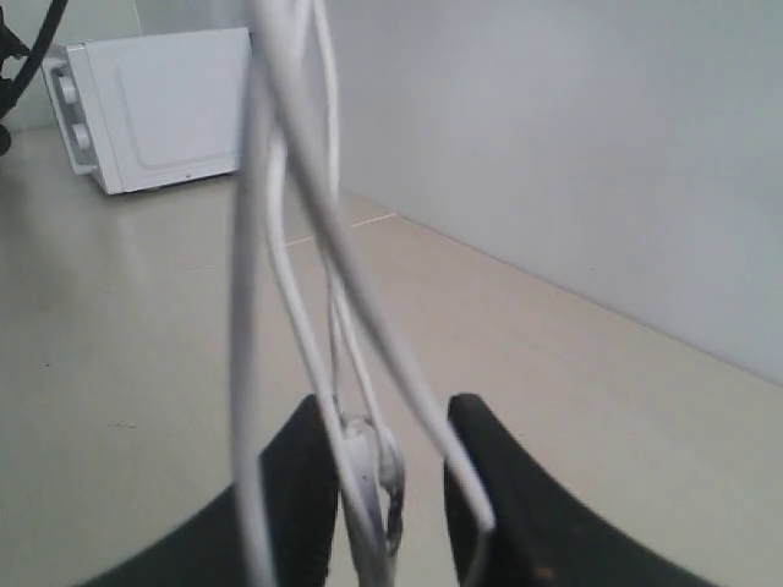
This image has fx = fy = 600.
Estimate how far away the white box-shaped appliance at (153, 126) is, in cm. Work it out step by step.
Real size ≈ 25.1 cm
Edges: (143, 35), (160, 187)
Apparent size = sqrt((160 - 143)^2 + (187 - 35)^2) = 153 px
Distance from the camera = focal length * real size / apparent size = 600 * 25.1 / 153 = 98.4 cm
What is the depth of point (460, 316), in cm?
60.0
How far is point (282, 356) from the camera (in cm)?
55.3
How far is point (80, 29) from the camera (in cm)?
152.9
